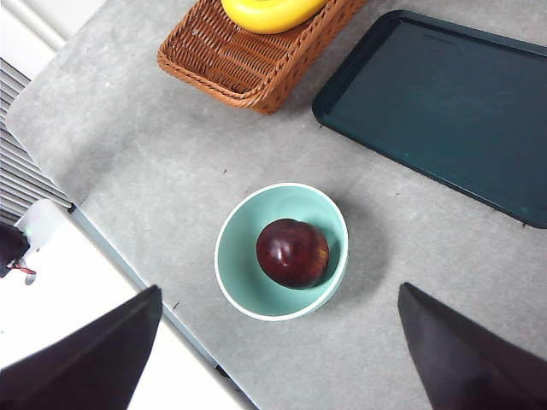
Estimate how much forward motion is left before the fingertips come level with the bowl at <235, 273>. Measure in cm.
20.0 cm ahead.

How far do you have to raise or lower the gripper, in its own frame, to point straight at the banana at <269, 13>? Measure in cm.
The up/down move of the end effector in its own frame that lines it up with the banana at <269, 13> is 11.7 cm up.

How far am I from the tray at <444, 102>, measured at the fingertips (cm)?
approx 32.7 cm

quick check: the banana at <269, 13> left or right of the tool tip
Hmm, left.

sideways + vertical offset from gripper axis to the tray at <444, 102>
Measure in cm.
Aligning the claw with the tray at <444, 102> in the gripper's own frame takes 16.0 cm to the right and 2.7 cm up.

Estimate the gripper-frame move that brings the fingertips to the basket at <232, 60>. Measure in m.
It's 0.063 m to the left, 0.065 m up and 0.439 m forward.

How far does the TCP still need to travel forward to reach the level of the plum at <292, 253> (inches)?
About 6.8 in.

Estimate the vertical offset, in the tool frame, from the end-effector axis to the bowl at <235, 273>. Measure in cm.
The up/down move of the end effector in its own frame that lines it up with the bowl at <235, 273> is 11.4 cm down.

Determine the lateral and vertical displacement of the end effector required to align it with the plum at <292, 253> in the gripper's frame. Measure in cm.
The alignment correction needed for the plum at <292, 253> in the end effector's frame is 0.9 cm to the right and 7.9 cm down.

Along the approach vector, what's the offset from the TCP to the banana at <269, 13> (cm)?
40.3 cm or so.

